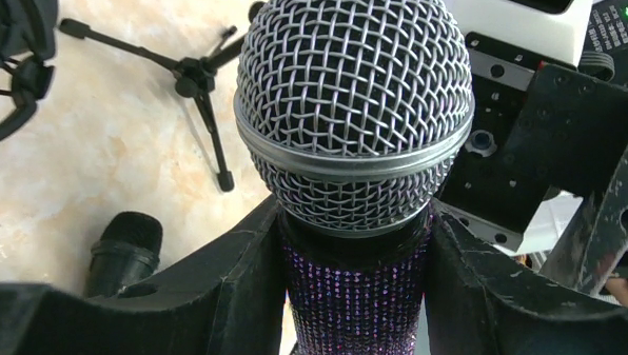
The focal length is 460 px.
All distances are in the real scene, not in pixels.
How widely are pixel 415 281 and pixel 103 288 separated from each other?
0.288m

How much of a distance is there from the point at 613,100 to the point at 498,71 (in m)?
0.046

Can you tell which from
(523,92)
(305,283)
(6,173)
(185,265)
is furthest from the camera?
(6,173)

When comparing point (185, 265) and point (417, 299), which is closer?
point (185, 265)

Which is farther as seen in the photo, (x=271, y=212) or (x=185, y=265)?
(x=271, y=212)

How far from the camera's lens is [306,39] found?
0.078 meters

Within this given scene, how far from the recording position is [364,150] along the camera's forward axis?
0.259 ft

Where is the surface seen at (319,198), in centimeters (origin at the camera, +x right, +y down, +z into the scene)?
(0.1, 0.4, 8.9)

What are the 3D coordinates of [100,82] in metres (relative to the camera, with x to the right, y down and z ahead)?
(-0.191, -0.086, 0.420)

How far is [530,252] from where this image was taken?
1.686ft

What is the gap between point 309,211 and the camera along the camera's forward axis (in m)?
0.095

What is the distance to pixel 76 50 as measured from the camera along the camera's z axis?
0.411m

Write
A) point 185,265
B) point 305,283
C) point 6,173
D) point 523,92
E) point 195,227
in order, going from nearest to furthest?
point 185,265, point 305,283, point 523,92, point 6,173, point 195,227

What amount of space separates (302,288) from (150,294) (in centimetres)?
5.1

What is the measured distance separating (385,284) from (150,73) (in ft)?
1.373

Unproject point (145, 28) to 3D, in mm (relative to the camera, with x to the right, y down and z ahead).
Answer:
(-173, -154, 475)

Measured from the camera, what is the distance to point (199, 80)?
0.463 meters

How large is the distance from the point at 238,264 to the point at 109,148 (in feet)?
1.189

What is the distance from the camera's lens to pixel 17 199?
0.345 meters

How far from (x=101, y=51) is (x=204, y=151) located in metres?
0.136

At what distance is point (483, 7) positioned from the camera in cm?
18.7

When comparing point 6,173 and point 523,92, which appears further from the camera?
point 6,173

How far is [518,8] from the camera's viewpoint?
179mm
